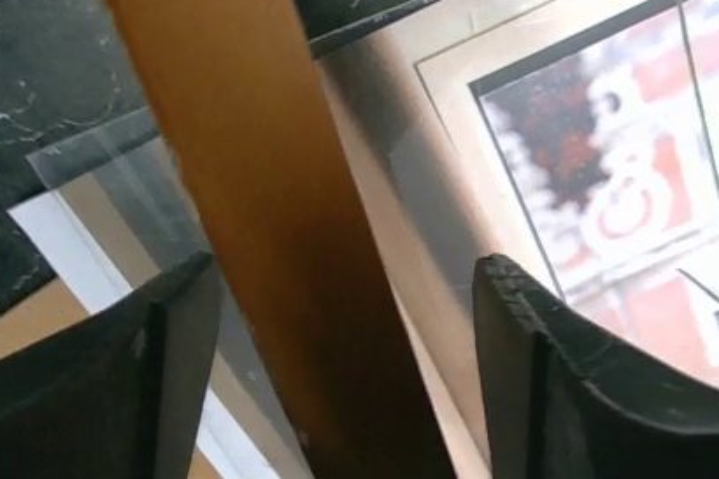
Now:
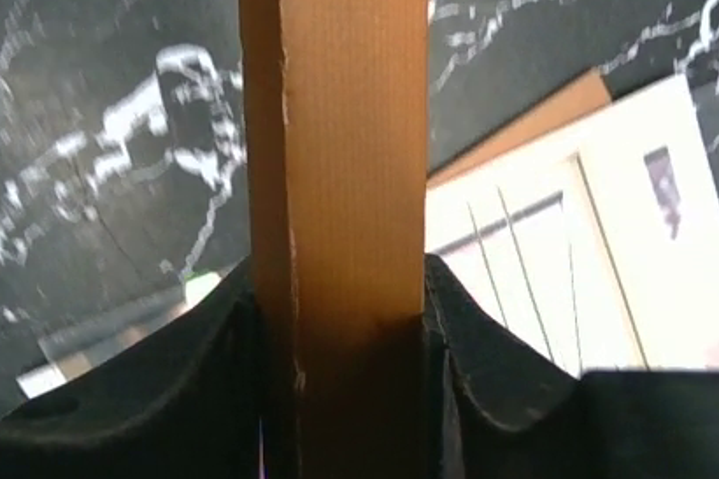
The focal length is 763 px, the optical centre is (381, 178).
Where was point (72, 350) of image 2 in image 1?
[78, 168]
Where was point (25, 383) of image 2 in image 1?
[19, 214]
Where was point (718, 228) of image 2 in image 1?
out of view
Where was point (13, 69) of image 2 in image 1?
out of view
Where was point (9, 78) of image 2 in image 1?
out of view
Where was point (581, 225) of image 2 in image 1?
out of view
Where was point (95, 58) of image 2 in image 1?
out of view
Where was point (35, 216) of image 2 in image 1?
out of view
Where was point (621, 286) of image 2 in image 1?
out of view
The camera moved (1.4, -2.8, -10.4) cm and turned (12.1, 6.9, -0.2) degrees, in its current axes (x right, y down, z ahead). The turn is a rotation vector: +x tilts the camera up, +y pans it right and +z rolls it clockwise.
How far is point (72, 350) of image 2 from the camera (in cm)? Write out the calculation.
Same point in image 1: (78, 168)
Lens distortion: small
Corrected for the turn = (78, 168) rotated by (-12.1, -6.9, 0.2) degrees = (-42, 334)
Parallax in x = -42 - 72 = -114 px
Pixels from centre = -42 - 381 = -423 px
Depth = (focal length · move right - pixels from centre · move ahead) / parallax = (763 · 1.4 - (-423) · (-10.4)) / (-114) = (1068.2 - 4399.2) / (-114) = -3331 / (-114) = 29.2 cm
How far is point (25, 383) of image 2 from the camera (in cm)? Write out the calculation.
Same point in image 1: (19, 214)
Lens distortion: small
Corrected for the turn = (19, 214) rotated by (-12.1, -6.9, 0.2) degrees = (-117, 387)
Parallax in x = -117 - 25 = -142 px
Pixels from centre = -117 - 381 = -498 px
Depth = (focal length · move right - pixels from centre · move ahead) / parallax = (763 · 1.4 - (-498) · (-10.4)) / (-142) = (1068.2 - 5179.2) / (-142) = -4111 / (-142) = 29.0 cm
